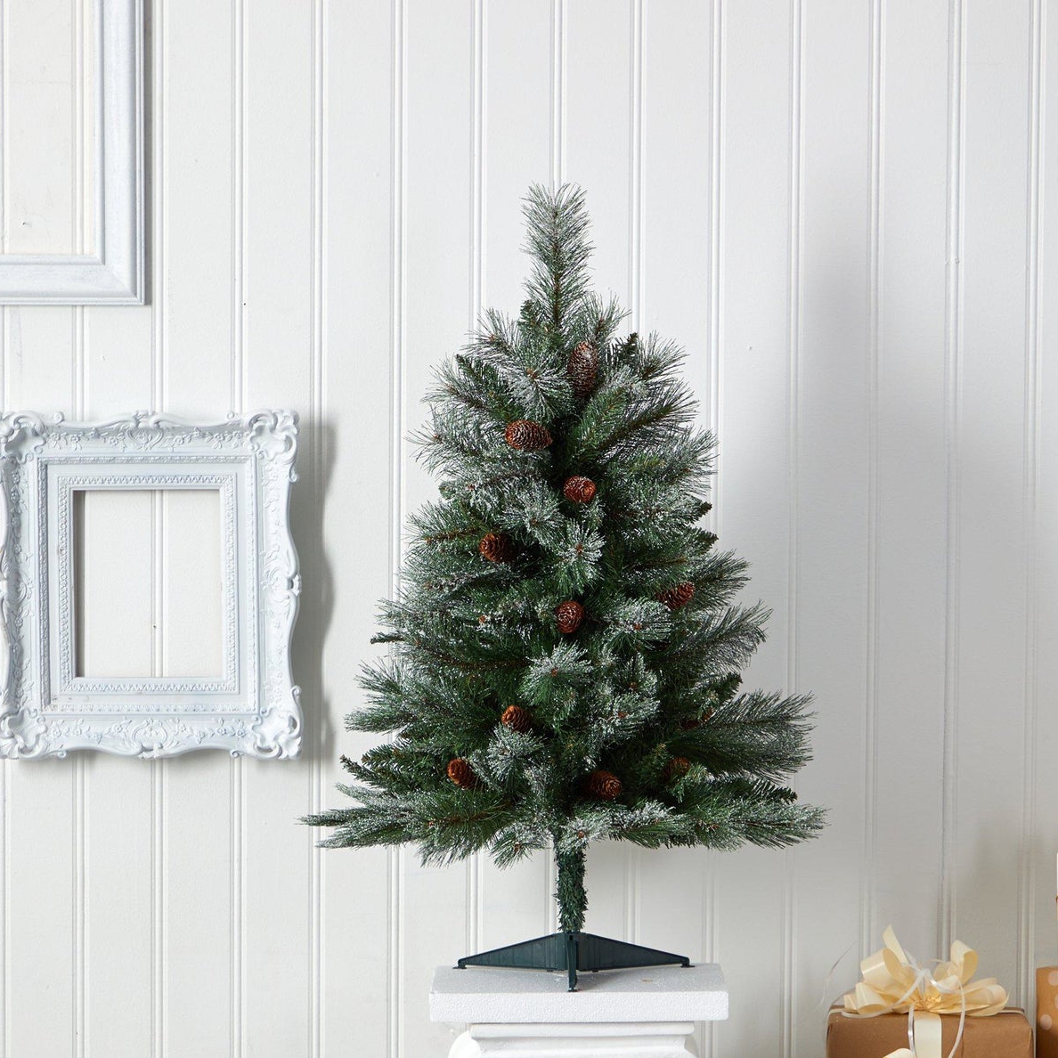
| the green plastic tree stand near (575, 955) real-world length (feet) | 1 |
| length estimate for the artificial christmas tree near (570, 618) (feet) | 3 |
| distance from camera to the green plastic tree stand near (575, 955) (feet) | 7 |
